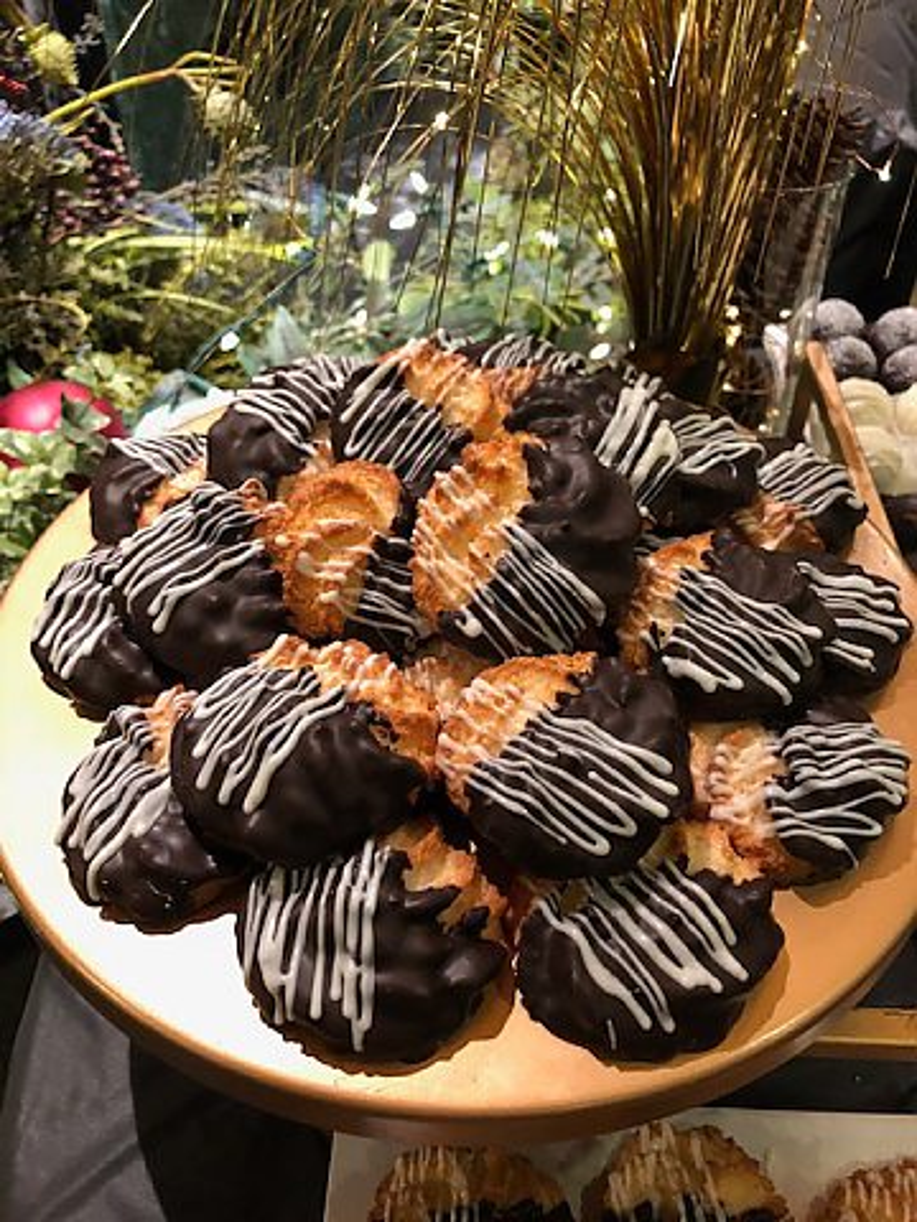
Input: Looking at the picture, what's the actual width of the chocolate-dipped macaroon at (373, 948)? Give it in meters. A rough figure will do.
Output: approximately 0.07 meters
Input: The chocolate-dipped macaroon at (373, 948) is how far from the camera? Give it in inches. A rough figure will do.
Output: approximately 21 inches
